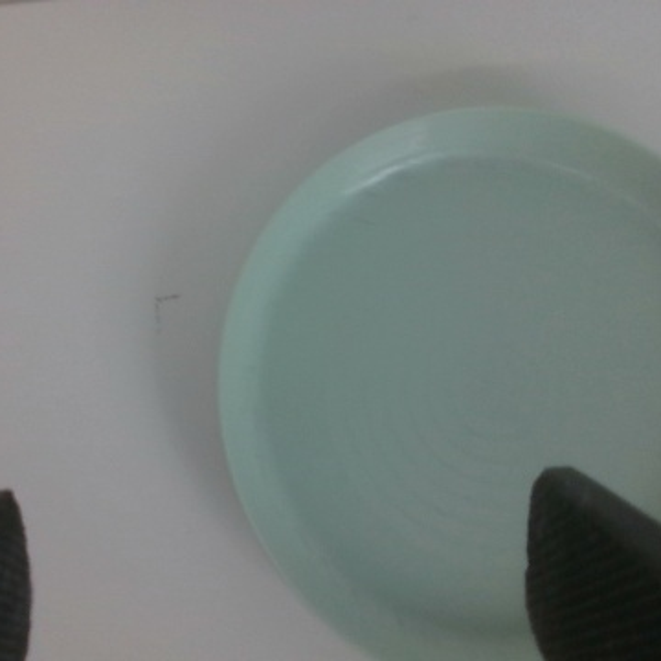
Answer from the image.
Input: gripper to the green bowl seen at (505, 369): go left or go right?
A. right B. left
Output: A
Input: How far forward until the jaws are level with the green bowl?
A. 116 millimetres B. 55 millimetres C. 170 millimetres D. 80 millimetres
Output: C
